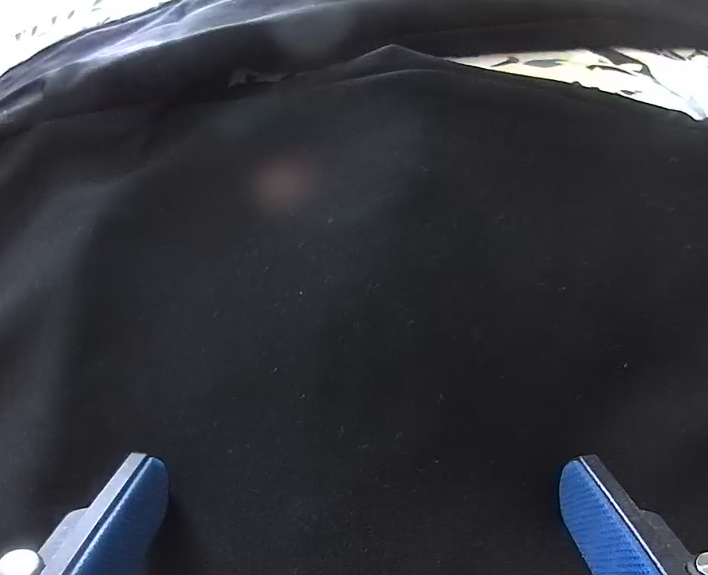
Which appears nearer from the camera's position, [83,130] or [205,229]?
[205,229]

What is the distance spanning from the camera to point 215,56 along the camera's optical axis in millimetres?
188

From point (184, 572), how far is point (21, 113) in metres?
0.21

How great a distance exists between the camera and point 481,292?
0.405 ft

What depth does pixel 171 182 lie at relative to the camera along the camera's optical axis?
0.15m

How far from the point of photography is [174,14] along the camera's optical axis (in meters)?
0.29

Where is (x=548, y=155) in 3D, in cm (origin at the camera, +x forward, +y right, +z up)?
(14.9, 6.4, 4.4)

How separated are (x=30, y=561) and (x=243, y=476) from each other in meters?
0.05

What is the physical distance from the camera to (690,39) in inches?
9.57

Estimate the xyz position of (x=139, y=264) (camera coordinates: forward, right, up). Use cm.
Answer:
(13.7, -6.4, 0.8)

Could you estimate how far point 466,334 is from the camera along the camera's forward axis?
117mm

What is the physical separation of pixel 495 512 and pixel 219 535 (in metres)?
0.06

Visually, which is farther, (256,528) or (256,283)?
(256,283)

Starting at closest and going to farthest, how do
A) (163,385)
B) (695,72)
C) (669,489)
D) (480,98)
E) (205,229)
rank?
(669,489)
(163,385)
(205,229)
(480,98)
(695,72)

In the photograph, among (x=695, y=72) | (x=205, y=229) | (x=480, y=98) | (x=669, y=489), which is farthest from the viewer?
(x=695, y=72)

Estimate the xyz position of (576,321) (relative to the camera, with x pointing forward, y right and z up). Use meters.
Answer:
(0.116, 0.057, -0.008)

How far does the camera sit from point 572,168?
14.6 cm

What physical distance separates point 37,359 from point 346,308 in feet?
0.30

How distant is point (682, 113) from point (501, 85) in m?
0.09

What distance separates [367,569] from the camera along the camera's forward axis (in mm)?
90

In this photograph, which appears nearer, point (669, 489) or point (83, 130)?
point (669, 489)

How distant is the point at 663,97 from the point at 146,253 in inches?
9.23

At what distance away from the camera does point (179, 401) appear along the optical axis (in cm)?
11.4
